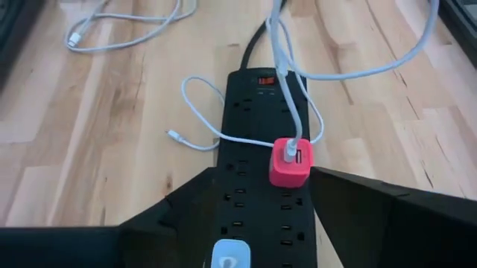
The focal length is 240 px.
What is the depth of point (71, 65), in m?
0.356
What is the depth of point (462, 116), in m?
0.294
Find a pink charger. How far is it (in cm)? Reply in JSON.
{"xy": [288, 172], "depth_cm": 20.3}
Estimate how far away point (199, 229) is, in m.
0.078
